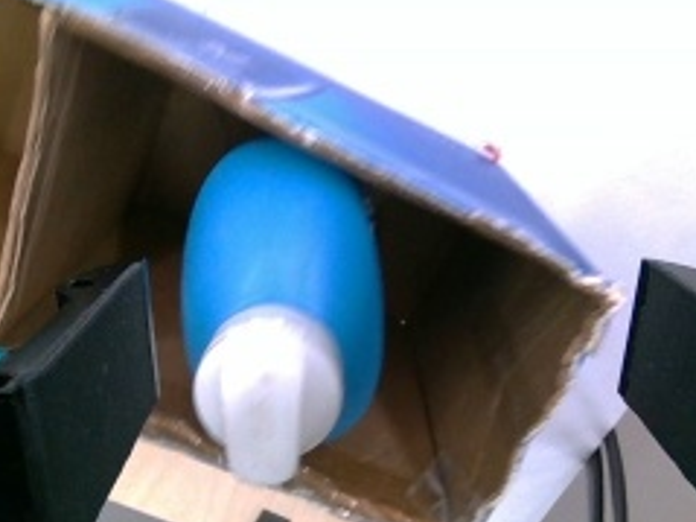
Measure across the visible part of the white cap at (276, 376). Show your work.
Actual size: about 3.2 cm
Edge pixels: (223, 442), (319, 325)
Size in the image = sqrt((319 - 223)^2 + (442 - 325)^2) = 151 px
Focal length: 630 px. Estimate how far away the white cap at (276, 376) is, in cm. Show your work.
Distance = focal length * actual size / size in the image = 630 * 3.2 / 151 = 13.4 cm
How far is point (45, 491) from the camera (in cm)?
7.3
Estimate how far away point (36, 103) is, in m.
0.148
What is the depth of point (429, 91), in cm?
29.8
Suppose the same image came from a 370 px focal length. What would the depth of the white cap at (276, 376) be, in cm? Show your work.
Distance = focal length * actual size / size in the image = 370 * 3.2 / 151 = 7.8 cm
